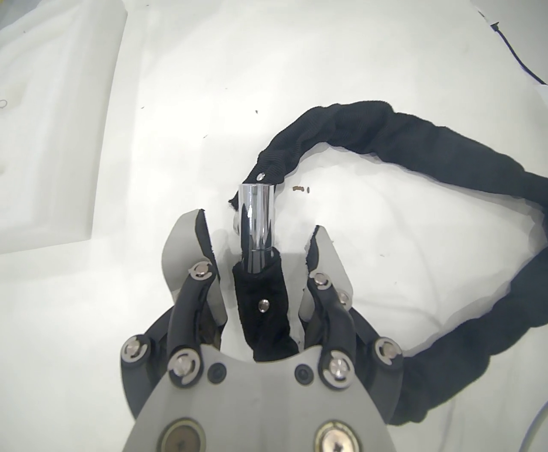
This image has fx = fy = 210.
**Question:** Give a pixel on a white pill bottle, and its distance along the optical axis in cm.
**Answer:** I can't see the white pill bottle here.

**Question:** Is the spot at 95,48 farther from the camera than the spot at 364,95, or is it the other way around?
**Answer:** The spot at 95,48.

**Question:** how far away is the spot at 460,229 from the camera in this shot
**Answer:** Roughly 12.1 cm.

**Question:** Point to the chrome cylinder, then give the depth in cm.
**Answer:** 255,231, 10.9 cm

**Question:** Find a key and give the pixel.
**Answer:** I can't tell, because I don't see any key.

